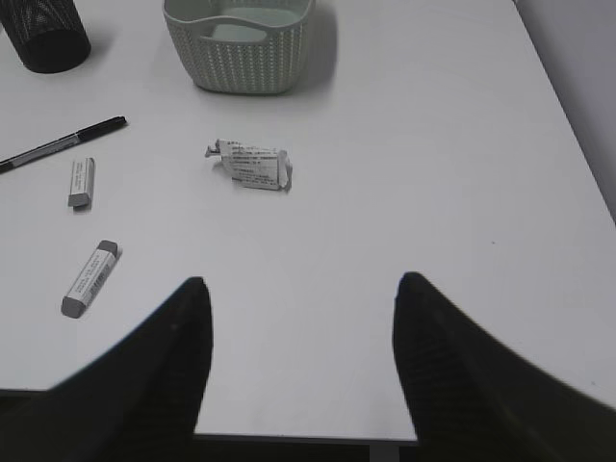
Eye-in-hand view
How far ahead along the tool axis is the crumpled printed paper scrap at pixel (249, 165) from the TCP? 0.308 metres
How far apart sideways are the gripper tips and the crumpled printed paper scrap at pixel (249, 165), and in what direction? Left by 0.045 metres
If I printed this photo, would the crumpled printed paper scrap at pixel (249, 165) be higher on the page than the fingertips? Yes
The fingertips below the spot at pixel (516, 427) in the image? No
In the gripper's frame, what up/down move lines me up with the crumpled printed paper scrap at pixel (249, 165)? Down by 0.064 metres
